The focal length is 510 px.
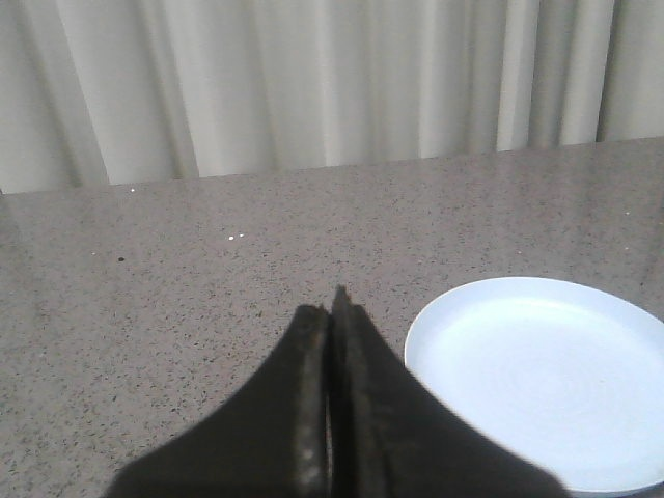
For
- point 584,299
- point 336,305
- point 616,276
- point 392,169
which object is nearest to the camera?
point 336,305

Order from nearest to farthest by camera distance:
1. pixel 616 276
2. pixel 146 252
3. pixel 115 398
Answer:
pixel 115 398, pixel 616 276, pixel 146 252

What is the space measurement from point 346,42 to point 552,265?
1.213ft

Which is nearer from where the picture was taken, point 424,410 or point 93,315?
point 424,410

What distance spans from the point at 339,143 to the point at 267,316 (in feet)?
1.094

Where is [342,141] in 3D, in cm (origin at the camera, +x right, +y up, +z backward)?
(1.4, 11.6, -70.0)

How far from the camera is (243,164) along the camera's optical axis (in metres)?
0.720

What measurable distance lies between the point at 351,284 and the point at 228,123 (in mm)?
335

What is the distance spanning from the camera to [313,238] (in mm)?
544

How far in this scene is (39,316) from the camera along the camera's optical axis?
0.464m

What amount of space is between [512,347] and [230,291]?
0.810ft

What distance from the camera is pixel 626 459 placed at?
0.953 ft

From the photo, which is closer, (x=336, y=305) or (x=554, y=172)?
(x=336, y=305)

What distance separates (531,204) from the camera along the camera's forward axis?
56.6 centimetres

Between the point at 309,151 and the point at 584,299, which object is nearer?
the point at 584,299

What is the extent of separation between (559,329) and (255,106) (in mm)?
476

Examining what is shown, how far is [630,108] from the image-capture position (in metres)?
0.706

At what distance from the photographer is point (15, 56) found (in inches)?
25.48

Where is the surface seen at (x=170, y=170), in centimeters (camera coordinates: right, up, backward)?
(-23.6, 8.0, -74.2)

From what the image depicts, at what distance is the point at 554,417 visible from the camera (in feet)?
1.047

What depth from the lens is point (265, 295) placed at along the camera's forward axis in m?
0.461

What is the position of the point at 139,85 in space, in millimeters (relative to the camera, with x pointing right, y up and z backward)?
(-256, 186, -678)

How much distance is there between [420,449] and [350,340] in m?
0.035
